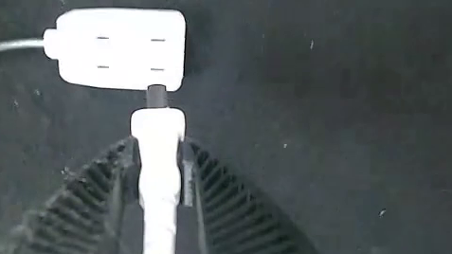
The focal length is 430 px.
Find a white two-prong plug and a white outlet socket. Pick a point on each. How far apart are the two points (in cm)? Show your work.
White two-prong plug: pixel (158, 189), depth ≈ 12.0 cm
White outlet socket: pixel (122, 46), depth ≈ 17.0 cm
Offset across the image ≈ 4.8 cm
Depth offset = 17.0 − 12.0 = 5.0 cm
Distance = √(offset across the image² + depth offset²) = √(4.8² + 5.0²) = 6.9 cm
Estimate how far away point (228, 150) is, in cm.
20.3
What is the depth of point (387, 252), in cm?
22.1
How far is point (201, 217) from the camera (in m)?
0.10
